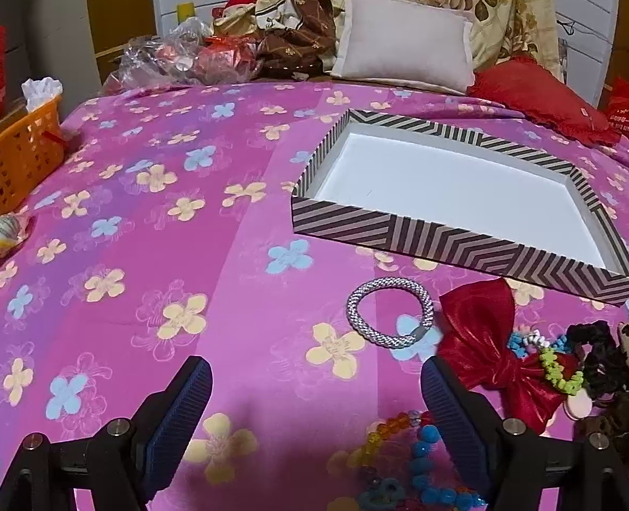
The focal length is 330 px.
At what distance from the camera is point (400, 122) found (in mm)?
391

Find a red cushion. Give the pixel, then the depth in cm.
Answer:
[539,99], 57.2 cm

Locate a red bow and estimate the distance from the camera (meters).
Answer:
(491,341), 0.174 meters

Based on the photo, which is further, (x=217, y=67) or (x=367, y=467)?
(x=217, y=67)

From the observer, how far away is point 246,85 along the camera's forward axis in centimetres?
64.1

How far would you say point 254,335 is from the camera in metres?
0.203

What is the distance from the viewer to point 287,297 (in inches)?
8.85

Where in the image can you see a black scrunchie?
[595, 347]

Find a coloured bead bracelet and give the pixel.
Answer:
(416, 470)

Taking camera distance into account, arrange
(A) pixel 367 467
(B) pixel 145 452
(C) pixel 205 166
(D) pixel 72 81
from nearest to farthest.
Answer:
1. (B) pixel 145 452
2. (A) pixel 367 467
3. (C) pixel 205 166
4. (D) pixel 72 81

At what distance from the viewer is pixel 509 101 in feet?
2.010

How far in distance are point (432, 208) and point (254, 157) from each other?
0.691 ft

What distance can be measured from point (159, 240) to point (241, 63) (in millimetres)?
715

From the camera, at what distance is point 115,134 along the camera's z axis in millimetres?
477

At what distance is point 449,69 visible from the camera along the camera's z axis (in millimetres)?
741

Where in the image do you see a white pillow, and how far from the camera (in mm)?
[404,40], 750 mm

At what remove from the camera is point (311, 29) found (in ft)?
2.533

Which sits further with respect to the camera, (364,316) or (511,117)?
(511,117)

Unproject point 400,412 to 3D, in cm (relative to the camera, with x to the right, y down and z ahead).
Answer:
(4.9, 8.7, 16.4)

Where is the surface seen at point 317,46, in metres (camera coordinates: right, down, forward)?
(0.008, -0.567, 0.755)

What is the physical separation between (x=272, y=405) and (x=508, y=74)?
916 mm

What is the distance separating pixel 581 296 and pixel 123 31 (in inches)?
60.28

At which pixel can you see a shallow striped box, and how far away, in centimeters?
(449, 239), 22.8 centimeters
